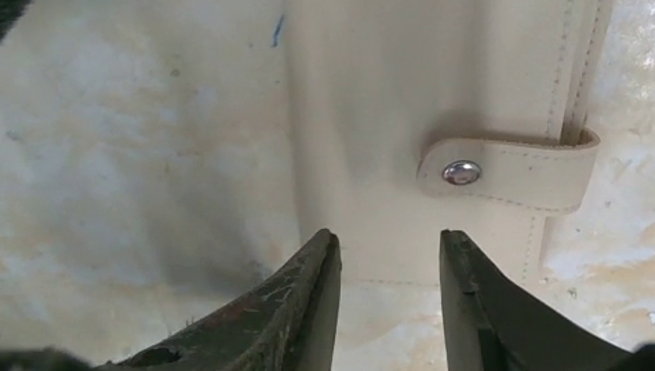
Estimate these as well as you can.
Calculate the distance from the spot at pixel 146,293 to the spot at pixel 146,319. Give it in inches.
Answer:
0.7 inches.
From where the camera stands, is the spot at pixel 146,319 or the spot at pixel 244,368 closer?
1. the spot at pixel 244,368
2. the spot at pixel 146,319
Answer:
1. the spot at pixel 244,368
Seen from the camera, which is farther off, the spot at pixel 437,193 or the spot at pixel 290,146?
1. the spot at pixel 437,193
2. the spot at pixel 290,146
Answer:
2. the spot at pixel 290,146
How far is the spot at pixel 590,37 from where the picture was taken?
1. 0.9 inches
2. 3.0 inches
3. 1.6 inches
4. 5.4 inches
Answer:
4. 5.4 inches
